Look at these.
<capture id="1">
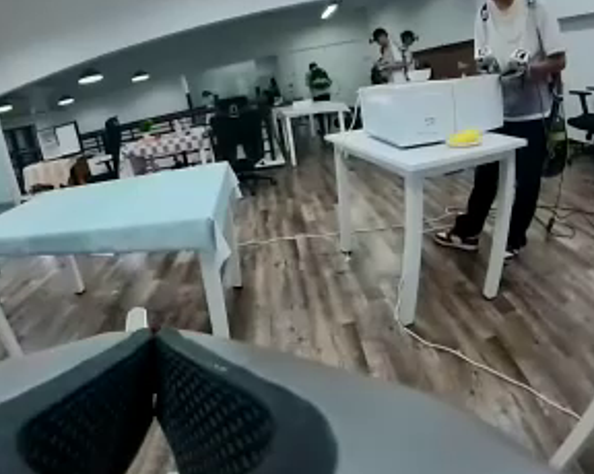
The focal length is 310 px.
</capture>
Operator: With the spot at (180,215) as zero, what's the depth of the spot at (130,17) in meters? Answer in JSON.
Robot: {"estimate_m": 2.05}
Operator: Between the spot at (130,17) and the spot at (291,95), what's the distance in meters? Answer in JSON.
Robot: {"estimate_m": 3.04}
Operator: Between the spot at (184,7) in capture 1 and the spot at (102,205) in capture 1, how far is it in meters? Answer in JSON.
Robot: {"estimate_m": 3.45}
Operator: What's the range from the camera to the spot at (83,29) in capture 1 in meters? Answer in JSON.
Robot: {"estimate_m": 2.86}
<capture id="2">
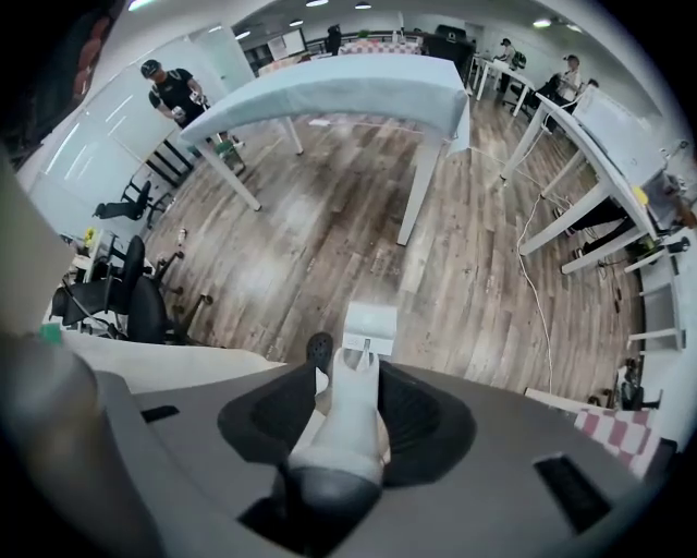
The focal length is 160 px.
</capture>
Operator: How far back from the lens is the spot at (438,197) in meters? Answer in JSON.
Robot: {"estimate_m": 0.94}
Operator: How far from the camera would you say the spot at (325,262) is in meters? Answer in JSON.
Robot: {"estimate_m": 0.92}
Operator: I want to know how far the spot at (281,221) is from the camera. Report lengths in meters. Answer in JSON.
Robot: {"estimate_m": 1.04}
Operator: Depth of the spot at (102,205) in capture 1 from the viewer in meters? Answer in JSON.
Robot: {"estimate_m": 1.09}
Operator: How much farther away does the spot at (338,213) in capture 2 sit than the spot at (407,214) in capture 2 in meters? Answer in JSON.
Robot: {"estimate_m": 0.36}
